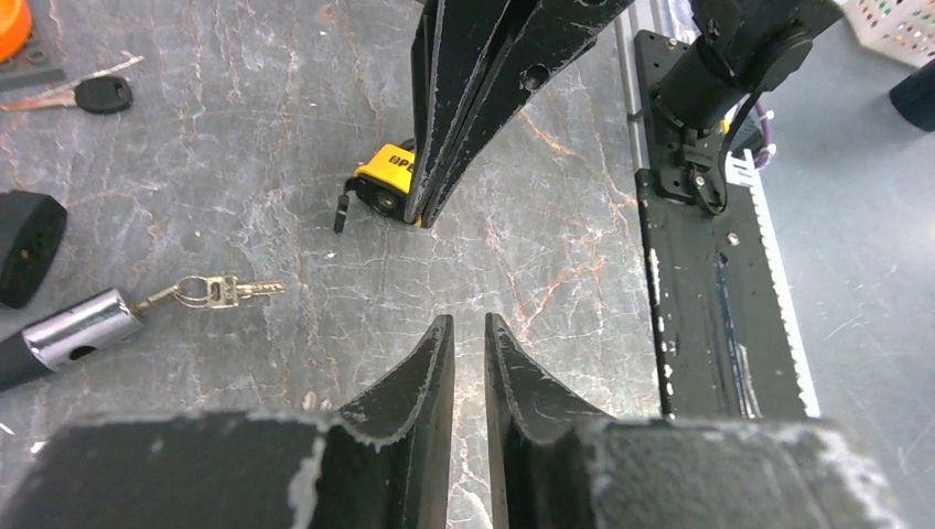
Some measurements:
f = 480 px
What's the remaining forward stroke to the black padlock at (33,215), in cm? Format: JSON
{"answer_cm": 8.5}
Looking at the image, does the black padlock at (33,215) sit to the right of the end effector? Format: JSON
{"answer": false}
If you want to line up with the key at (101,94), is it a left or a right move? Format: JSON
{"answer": "left"}
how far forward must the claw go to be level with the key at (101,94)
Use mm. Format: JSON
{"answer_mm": 183}
